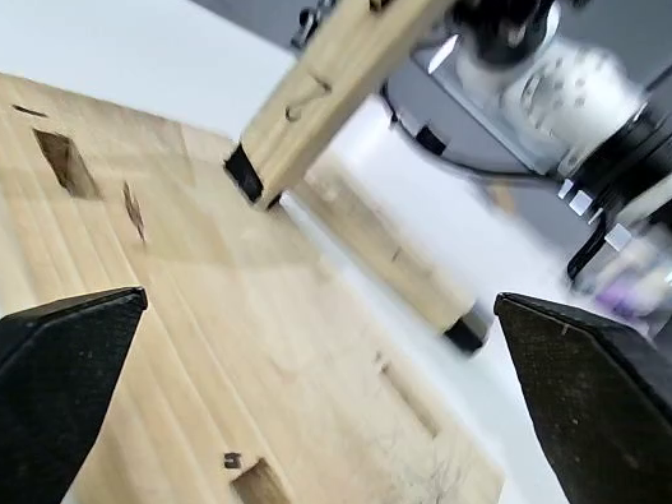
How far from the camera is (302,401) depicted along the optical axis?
14.3 cm

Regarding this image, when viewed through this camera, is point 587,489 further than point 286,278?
No

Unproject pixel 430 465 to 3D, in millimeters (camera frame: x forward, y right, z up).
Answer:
(167, 42, -94)

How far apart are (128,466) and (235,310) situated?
0.222 ft

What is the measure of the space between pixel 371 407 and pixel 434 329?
0.164m

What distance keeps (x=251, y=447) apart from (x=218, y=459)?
1.2cm

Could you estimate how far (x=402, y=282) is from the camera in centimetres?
31.9

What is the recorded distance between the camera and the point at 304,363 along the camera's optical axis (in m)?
0.159

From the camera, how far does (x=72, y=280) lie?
106mm

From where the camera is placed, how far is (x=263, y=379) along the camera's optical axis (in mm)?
136

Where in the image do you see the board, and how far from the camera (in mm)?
(176, 356), 120 mm

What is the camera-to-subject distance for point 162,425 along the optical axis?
0.103 metres

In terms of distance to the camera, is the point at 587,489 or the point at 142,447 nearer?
the point at 587,489

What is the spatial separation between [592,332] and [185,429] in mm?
101

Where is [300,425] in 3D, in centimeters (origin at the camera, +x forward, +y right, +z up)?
(13.4, -1.3, -6.1)

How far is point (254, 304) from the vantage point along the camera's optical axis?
0.164 m

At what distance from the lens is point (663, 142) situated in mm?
254

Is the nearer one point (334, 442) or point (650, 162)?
point (334, 442)
